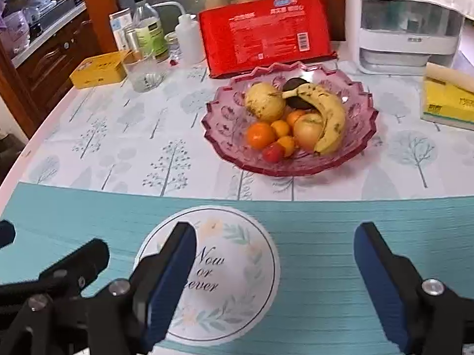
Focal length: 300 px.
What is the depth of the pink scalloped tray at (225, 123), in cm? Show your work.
Real span ≈ 27.1 cm
Edges: (202, 121), (375, 118)
Span in the image = √((375 - 202)² + (121 - 118)²) = 173 px
Depth = focal length · real span / span in the image = 300 · 27.1 / 173 = 47.0 cm
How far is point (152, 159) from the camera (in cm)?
51.3
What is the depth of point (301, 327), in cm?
30.6
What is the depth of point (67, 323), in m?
0.058
